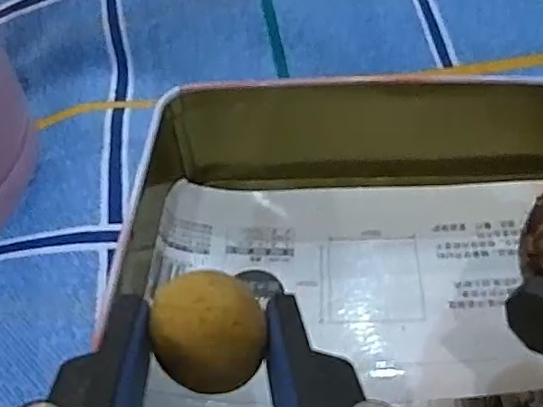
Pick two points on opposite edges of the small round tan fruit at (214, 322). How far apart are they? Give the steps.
Real size ≈ 2.6 cm
Endpoints: (212, 395), (217, 270)
Size in pixels = √((217 - 212)² + (395 - 270)²) = 125 px
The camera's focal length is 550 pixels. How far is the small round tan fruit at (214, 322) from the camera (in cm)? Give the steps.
Distance = focal length × real size / size in pixels = 550 × 2.6 / 125 = 11.4 cm
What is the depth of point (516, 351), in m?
0.14
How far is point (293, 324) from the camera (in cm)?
10.6
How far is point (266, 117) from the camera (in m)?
0.18
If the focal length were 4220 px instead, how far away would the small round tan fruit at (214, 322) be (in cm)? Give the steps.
Distance = focal length × real size / size in pixels = 4220 × 2.6 / 125 = 87.8 cm
